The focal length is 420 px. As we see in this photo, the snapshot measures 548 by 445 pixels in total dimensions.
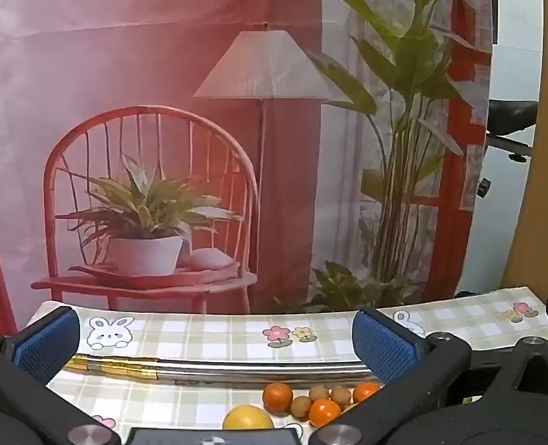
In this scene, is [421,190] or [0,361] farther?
[421,190]

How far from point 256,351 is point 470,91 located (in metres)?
0.632

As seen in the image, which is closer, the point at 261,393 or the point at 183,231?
the point at 261,393

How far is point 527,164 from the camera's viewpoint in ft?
3.629

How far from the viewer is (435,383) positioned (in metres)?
0.079

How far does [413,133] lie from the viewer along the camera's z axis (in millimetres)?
779

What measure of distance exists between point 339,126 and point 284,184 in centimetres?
14.7

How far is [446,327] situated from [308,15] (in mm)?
565

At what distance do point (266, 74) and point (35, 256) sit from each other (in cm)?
56.6

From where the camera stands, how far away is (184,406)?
19.28 inches

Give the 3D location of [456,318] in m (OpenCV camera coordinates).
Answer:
(0.314, 0.161, 0.669)

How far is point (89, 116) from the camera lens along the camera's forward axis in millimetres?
669

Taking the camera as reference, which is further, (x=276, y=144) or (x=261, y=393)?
(x=276, y=144)

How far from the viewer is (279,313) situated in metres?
0.888

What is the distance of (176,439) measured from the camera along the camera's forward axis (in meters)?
0.060

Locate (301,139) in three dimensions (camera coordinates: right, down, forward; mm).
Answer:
(51, -146, 752)

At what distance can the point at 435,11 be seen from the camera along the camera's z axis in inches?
27.25

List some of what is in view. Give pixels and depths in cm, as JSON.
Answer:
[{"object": "yellow fruit", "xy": [247, 418], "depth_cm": 42.3}, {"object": "checked tablecloth", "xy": [212, 335], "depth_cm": 62.7}, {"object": "printed backdrop", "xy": [166, 54], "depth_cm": 65.3}]
